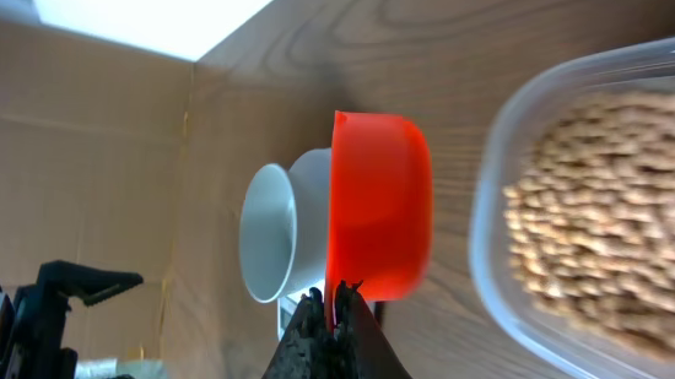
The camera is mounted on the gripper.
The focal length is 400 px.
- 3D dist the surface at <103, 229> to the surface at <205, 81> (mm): 451
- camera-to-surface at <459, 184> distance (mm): 284
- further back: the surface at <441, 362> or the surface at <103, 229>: surface at <103, 229>
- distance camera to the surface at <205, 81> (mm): 920
